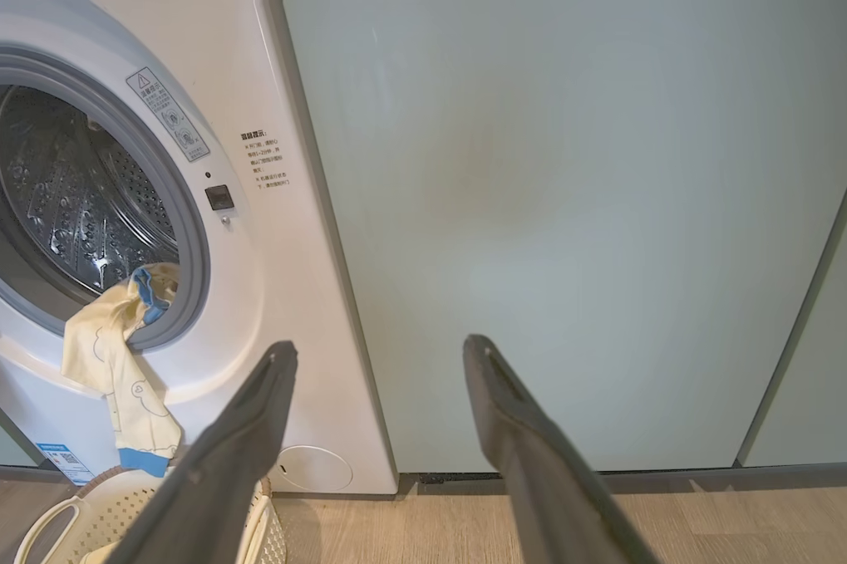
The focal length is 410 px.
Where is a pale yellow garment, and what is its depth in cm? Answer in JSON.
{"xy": [100, 366], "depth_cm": 51.8}
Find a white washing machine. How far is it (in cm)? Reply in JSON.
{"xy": [86, 138], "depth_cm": 50.0}
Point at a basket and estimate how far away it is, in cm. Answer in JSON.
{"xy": [107, 503], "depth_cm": 56.9}
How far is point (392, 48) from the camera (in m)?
0.287
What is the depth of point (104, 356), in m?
0.507
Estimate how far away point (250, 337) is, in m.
0.464
